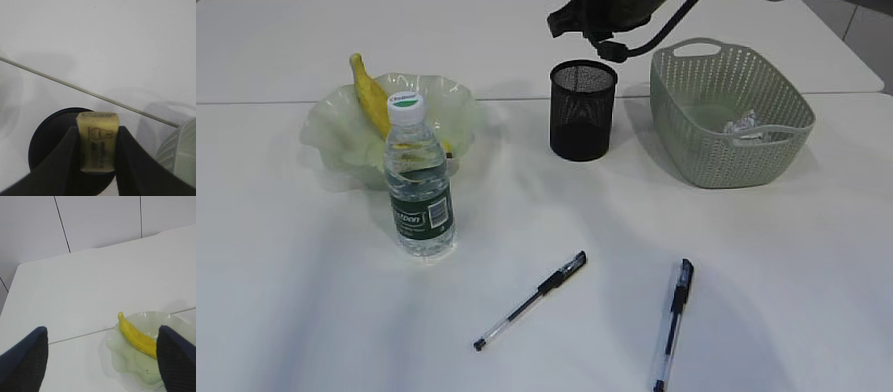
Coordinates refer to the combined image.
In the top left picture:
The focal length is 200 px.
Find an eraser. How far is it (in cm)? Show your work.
Location: (97, 140)
Edge pixels: (98, 111), (98, 172)
Size in pixels = 172 - 111 = 61 px
Real size ≈ 3.5 cm
Depth = focal length × real size / size in pixels = 200 × 3.5 / 61 = 11.5 cm
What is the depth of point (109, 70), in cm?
35.9
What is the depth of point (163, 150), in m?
0.251
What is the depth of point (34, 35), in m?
0.369
